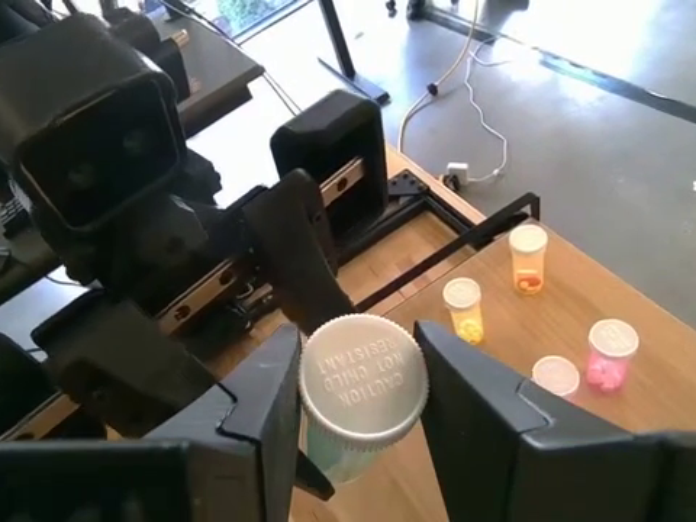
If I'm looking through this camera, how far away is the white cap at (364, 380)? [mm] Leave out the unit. 91
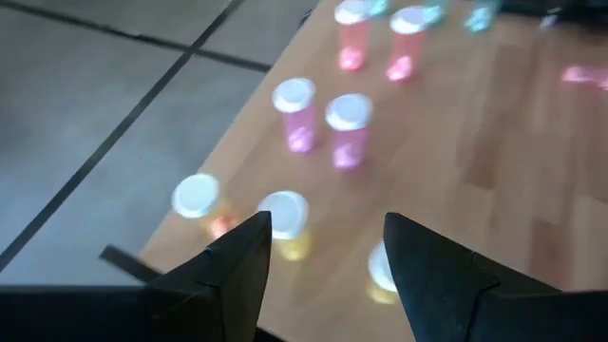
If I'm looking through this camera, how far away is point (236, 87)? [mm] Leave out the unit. 1713
